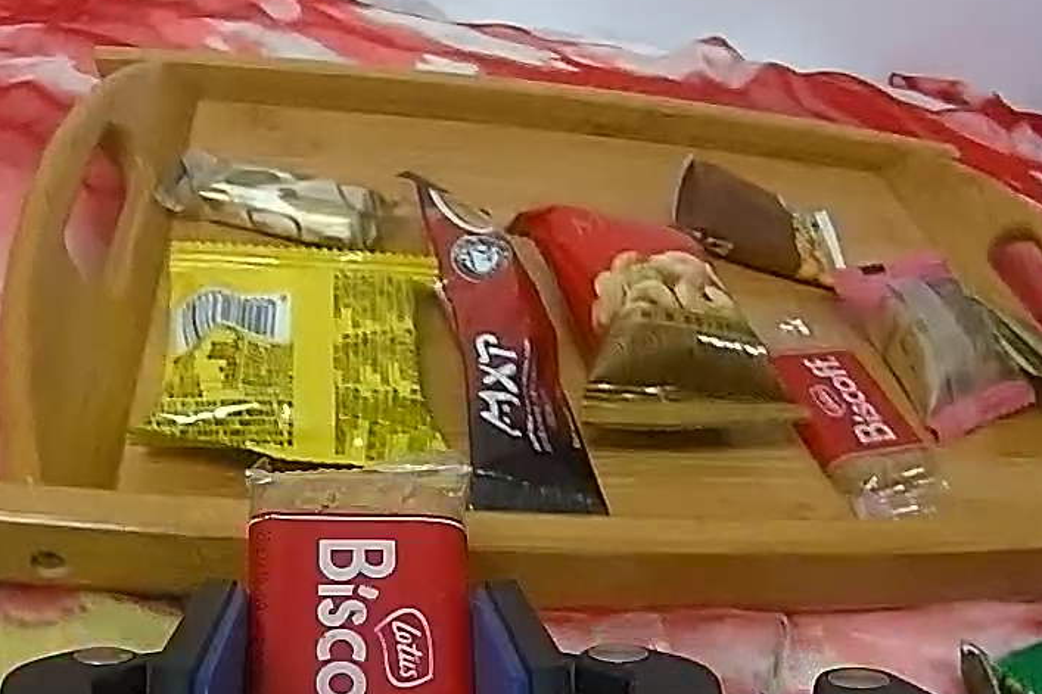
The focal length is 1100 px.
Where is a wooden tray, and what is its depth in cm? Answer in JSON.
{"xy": [1033, 540], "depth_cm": 24.0}
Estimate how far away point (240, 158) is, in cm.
38.9
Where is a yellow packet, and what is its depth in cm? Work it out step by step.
Position in the image: (288, 352)
Edge pixels: (164, 345), (418, 363)
Size in the image = sqrt((418 - 164)**2 + (363 - 345)**2) = 255 px
Actual size ~ 6.6 cm
Depth = focal length * actual size / size in the image = 1100 * 6.6 / 255 = 28.5 cm
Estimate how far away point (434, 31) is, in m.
0.60
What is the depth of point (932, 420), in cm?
30.1
